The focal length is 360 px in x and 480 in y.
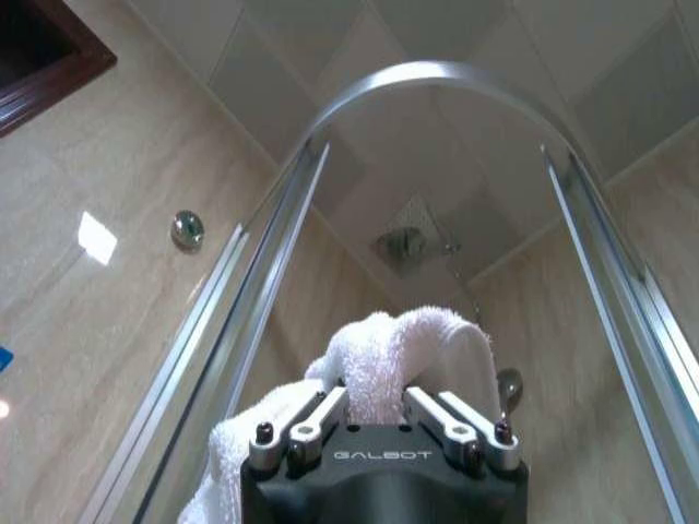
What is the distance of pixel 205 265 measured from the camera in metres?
1.079

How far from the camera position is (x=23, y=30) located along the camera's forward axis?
0.981 meters

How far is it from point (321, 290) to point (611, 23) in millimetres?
1110

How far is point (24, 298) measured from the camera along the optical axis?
748mm

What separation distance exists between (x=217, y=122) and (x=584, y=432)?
1400 mm

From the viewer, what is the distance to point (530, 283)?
130.2 centimetres

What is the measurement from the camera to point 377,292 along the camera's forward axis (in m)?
1.645

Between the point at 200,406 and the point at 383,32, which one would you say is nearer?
the point at 200,406

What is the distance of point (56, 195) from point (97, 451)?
0.484 m

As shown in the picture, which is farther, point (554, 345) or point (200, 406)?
point (554, 345)

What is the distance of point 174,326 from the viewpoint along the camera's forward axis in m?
0.941

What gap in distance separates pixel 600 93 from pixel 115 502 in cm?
148.9

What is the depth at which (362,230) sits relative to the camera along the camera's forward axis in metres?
1.519

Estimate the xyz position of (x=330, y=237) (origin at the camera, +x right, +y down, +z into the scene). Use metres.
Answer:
(-0.099, -0.098, 1.554)

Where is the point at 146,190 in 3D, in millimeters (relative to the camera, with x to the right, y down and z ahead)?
(-604, -168, 1035)

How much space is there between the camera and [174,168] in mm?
1128

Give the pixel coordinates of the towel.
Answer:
(437, 338)

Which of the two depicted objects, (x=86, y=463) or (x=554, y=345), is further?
(x=554, y=345)
